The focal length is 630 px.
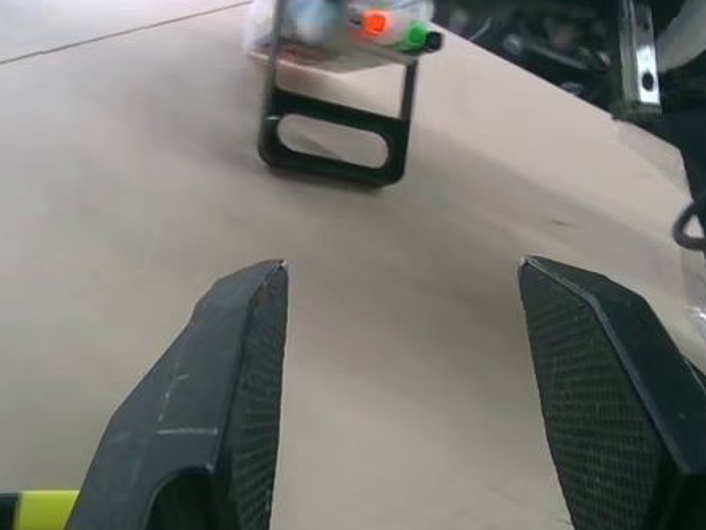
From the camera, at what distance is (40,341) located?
175 mm

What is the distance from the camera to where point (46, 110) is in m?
0.264

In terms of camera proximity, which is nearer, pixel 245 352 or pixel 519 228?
pixel 245 352

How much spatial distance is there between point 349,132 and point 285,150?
0.067 m

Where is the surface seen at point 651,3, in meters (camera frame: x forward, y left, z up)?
(0.231, -0.111, 0.098)

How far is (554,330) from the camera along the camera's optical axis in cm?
9.0

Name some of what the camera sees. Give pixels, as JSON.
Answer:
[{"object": "black wire holder", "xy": [334, 78]}]

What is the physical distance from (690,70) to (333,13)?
0.523 ft

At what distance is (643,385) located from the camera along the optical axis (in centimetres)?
6.6

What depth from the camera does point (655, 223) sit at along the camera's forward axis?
0.427m

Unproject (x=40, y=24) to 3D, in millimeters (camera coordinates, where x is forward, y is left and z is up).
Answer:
(320, 162, 125)

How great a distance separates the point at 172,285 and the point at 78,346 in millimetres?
41

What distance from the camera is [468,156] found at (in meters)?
0.397

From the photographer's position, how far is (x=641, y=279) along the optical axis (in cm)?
35.6

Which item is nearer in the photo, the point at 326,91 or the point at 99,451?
the point at 99,451

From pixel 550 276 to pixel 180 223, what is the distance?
6.95 inches

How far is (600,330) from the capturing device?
0.074 metres

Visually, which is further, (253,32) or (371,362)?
(253,32)
